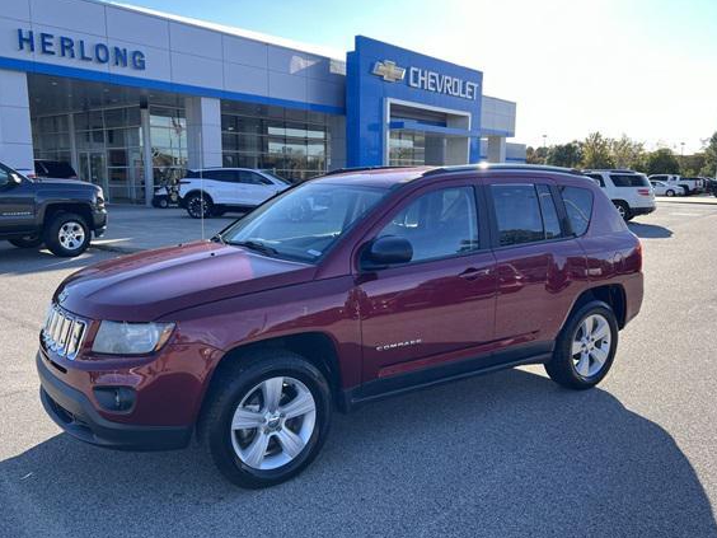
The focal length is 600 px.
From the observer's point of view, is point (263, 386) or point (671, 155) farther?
point (671, 155)

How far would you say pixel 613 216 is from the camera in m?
5.28

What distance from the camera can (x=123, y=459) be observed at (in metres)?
3.73

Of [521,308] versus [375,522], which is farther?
[521,308]

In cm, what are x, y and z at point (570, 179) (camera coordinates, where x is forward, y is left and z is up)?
(507, -178, 75)

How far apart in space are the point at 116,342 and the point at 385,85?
29.1 meters

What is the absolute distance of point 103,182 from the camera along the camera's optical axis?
98.6 ft

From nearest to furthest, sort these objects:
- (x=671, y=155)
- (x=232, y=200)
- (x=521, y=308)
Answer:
(x=521, y=308) < (x=232, y=200) < (x=671, y=155)

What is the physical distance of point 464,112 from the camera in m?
37.2

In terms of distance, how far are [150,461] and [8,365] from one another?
2437 millimetres

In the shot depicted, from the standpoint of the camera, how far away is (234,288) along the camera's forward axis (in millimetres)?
3296

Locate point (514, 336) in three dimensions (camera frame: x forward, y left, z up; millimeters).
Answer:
(4431, -1148, -497)

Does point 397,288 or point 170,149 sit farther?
point 170,149

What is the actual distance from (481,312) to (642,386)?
1.94 m

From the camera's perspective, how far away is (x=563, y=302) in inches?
185

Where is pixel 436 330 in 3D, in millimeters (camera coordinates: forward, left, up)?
(3938, -512, -399)

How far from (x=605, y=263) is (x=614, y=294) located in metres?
0.45

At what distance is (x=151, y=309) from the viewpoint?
3109mm

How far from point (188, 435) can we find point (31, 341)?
3.71 metres

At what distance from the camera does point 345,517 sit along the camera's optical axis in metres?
3.11

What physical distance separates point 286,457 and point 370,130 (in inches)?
1103

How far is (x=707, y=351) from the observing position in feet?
20.0

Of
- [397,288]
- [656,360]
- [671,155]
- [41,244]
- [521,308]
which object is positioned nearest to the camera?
[397,288]
